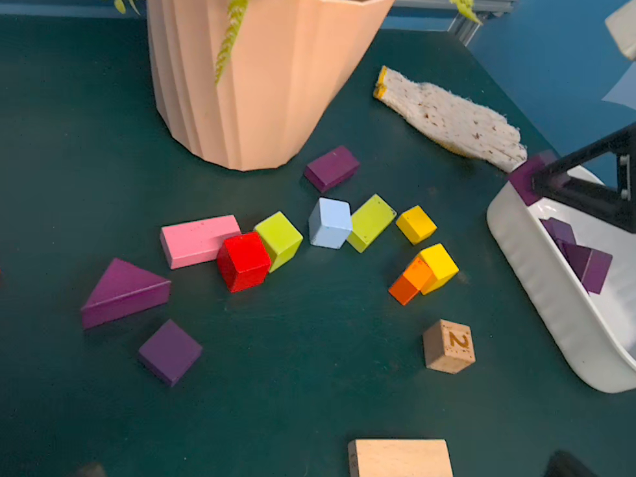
Input: Move the purple brick at (169, 352), not the camera: which way, horizontally, gets it centred in the image?
Output: right
Input: Is the gripper positioned left of the flowerpot? Answer yes or no.
Output: no
Input: quick depth q: does the purple brick at (169, 352) need to go farther from the cam or closer to the cam to get to the purple cube at (333, 167)?
Output: farther
Input: On screen, must the purple cube at (333, 167) move down or up to reach the purple brick at (169, 352)?
Output: down
